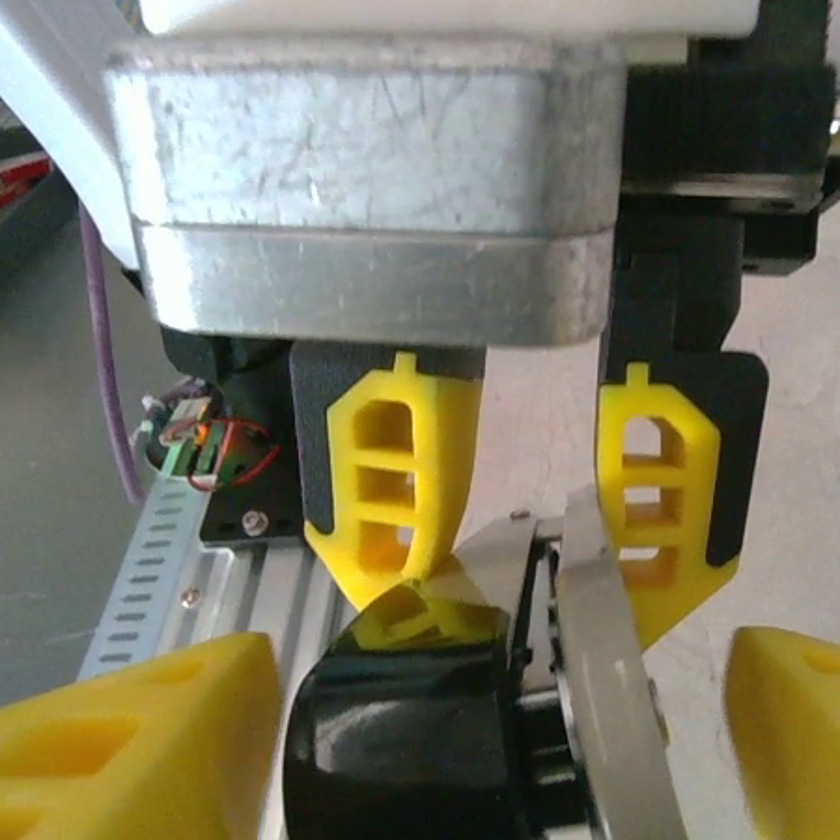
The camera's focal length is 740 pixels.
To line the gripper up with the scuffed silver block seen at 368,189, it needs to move 1.1 centimeters to the left.
